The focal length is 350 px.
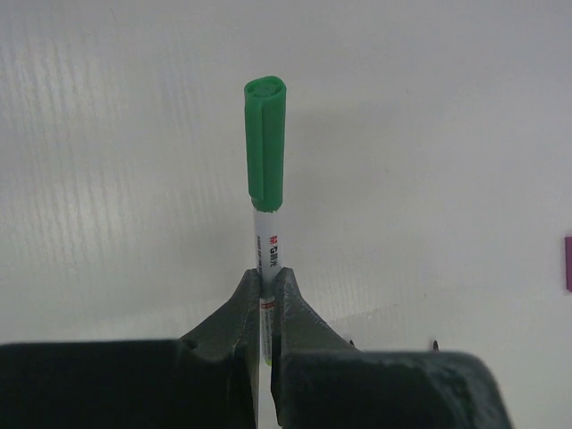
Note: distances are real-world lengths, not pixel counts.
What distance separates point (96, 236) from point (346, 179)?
0.135 metres

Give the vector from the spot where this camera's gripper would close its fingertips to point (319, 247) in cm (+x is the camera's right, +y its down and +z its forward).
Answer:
(2.5, -0.8, 5.2)

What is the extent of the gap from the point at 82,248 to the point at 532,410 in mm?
320

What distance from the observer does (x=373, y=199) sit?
206 mm

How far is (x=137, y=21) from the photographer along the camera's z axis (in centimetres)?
16.6

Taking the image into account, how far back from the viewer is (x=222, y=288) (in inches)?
7.37

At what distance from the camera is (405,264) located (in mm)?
216

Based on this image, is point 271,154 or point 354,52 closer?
point 271,154

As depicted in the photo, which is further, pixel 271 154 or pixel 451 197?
pixel 451 197

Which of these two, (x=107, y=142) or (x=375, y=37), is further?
(x=375, y=37)

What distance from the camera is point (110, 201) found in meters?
0.170

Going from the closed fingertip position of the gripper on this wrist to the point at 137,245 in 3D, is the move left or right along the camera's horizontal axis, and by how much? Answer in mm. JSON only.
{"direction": "left", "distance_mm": 69}

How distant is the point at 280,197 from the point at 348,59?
0.119 m

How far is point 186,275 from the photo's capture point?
182 mm

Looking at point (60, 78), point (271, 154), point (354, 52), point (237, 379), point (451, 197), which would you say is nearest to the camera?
point (237, 379)

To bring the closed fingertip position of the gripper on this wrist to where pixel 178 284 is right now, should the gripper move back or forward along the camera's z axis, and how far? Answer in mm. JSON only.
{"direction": "forward", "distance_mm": 33}

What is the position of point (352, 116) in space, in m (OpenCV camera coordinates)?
(0.035, -0.058, 0.199)

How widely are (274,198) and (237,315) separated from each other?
39 mm

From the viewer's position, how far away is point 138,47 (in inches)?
6.58

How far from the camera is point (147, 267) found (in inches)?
6.96

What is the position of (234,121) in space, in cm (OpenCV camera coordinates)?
(-2.9, -5.0, 18.2)

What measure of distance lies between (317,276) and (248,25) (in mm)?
141

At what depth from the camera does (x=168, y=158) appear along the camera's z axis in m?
0.175

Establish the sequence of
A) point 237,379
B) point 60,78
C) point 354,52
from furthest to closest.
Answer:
point 354,52
point 60,78
point 237,379

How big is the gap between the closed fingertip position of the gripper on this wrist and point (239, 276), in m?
0.046

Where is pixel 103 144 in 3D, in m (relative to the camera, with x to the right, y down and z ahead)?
(-0.091, -0.035, 0.167)

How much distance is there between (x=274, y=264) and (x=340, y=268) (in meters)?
0.080
